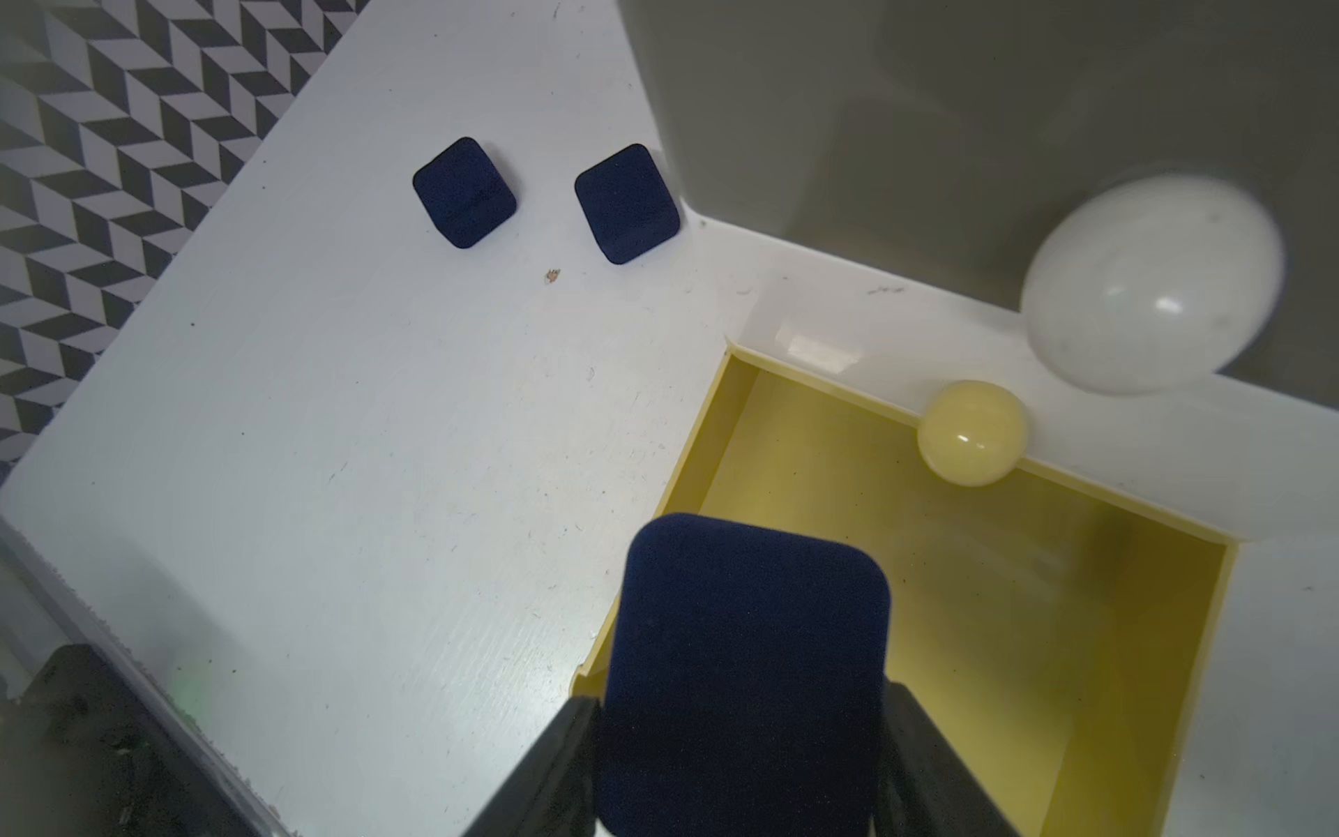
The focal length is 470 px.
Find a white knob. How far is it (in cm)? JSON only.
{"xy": [1152, 284], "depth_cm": 6.5}
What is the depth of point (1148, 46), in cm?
5.6
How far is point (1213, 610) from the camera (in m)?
0.158
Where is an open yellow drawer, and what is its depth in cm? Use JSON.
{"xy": [1016, 615], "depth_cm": 21.3}
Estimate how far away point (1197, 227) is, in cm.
6.3
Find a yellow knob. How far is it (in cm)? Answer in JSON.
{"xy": [971, 430], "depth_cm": 12.9}
